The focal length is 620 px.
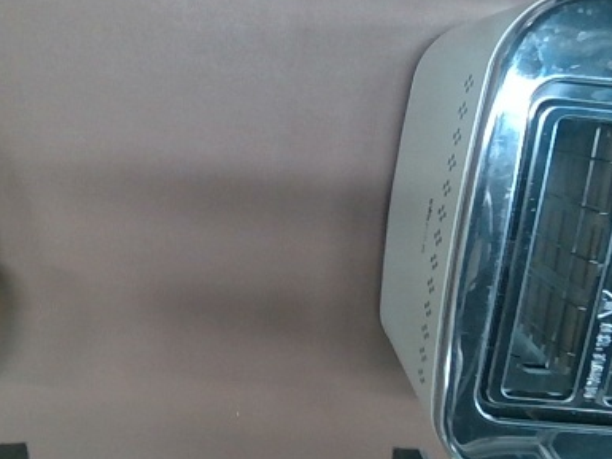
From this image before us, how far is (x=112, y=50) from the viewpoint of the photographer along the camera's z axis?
0.436 meters

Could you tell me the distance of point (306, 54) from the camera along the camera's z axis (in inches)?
17.56

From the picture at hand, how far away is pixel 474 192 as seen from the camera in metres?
0.294

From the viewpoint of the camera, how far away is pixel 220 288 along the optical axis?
0.480 metres

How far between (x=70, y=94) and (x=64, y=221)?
0.317 feet

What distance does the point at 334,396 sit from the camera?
1.661ft

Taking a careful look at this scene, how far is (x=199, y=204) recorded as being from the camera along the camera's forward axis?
1.524ft

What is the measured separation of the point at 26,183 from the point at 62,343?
13.2 cm

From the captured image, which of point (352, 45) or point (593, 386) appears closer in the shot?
point (593, 386)

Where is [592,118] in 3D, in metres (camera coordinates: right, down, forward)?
(0.127, -0.050, 0.285)

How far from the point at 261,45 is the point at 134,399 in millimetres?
299

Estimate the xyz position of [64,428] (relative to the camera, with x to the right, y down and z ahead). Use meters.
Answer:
(-0.203, 0.167, 0.498)

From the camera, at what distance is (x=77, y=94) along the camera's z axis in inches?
17.37

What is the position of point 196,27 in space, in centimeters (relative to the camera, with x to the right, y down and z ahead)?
(-7.9, -14.4, 43.7)

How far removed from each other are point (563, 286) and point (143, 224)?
0.293m

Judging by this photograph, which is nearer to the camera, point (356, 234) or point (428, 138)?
point (428, 138)

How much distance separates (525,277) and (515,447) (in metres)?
0.090

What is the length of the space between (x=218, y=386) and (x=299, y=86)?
0.810ft

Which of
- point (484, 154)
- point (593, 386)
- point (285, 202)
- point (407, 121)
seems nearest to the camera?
point (484, 154)

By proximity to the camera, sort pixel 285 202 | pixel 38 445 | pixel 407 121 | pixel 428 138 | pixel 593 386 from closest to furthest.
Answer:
pixel 593 386
pixel 428 138
pixel 407 121
pixel 285 202
pixel 38 445

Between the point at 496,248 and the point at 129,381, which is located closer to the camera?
the point at 496,248

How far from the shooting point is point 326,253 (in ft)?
1.572

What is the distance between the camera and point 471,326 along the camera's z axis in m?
0.304
